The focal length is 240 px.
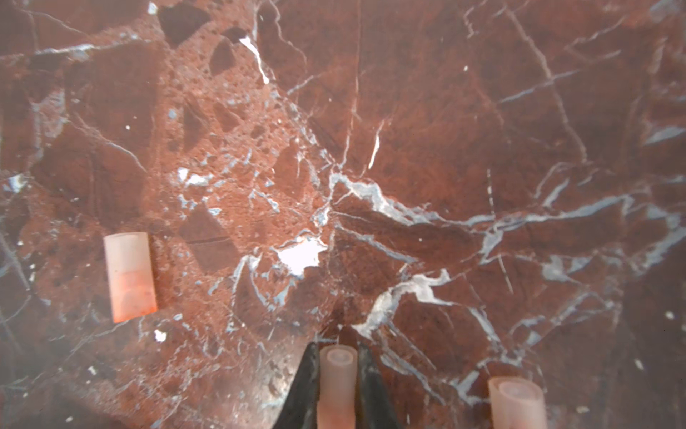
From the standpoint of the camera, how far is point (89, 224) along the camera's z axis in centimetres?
12.7

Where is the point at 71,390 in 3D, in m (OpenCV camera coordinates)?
(-0.133, 0.082, 0.121)

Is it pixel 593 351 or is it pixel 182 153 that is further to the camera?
pixel 182 153

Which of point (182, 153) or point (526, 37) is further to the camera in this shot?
point (182, 153)

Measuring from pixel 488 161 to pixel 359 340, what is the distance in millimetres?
85

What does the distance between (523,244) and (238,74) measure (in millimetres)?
143

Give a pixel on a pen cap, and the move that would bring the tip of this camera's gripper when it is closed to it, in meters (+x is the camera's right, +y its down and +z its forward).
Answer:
(337,386), offset (0.002, 0.012, 0.000)

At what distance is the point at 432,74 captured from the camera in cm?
10.2

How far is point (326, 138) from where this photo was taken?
10.8cm

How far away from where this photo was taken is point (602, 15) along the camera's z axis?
0.092 m

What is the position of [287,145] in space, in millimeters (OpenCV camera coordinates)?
(-22, -31, 111)

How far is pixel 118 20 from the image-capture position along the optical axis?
134 millimetres

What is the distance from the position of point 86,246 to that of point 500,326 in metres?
0.197

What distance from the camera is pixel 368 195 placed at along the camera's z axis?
4.04 inches

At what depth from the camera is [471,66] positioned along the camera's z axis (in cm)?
9.9

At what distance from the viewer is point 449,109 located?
0.100m

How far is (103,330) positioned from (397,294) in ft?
0.476
